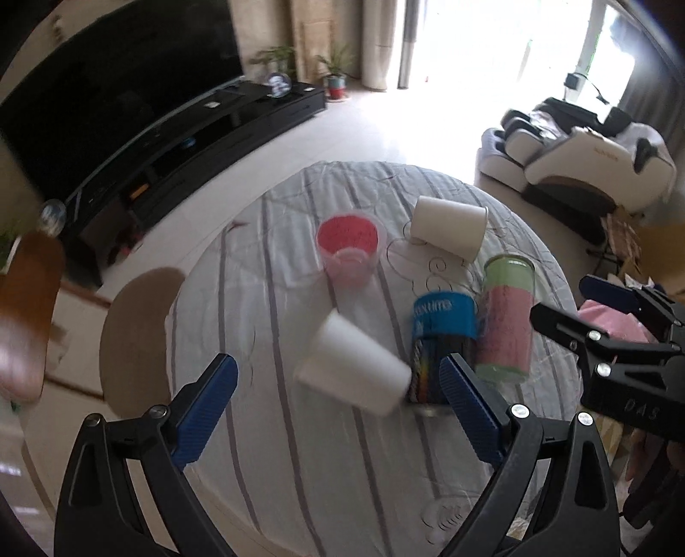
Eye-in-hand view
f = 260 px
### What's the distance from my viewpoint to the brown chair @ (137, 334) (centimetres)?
around 54.3cm

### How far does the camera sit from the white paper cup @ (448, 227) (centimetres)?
around 27.6cm

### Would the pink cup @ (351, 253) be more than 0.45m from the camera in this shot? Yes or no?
no

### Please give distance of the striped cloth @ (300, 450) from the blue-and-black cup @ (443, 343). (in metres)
around 0.167m

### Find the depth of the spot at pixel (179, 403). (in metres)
around 0.072m

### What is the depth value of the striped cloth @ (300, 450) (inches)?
around 8.5in

